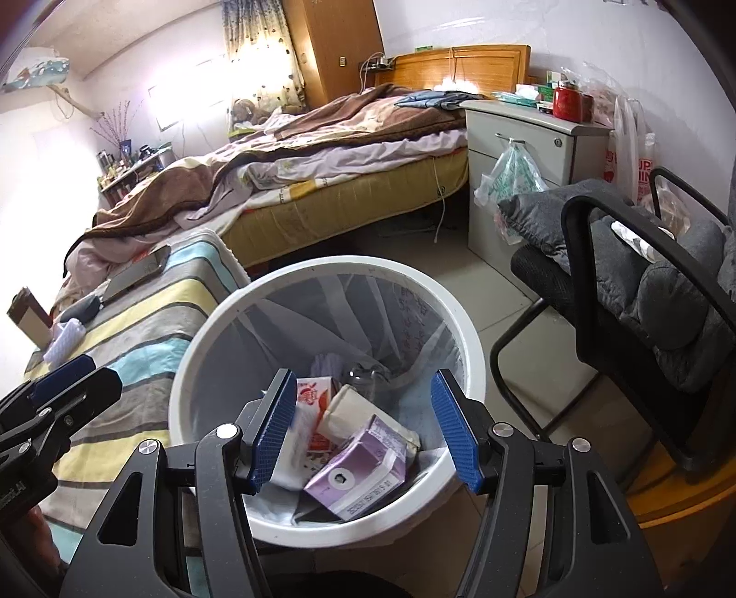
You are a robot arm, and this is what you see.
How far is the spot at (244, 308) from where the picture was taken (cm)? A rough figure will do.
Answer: Depth: 26 centimeters.
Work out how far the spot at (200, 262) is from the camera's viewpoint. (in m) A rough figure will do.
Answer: I'd say 0.35 meters.
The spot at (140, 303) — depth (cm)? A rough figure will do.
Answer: About 30 centimeters.
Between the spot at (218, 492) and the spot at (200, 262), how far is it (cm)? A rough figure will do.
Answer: The distance is about 36 centimeters.
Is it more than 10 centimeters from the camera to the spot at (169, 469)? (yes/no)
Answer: No
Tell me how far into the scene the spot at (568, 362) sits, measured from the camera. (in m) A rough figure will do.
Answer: 0.64 meters or so.
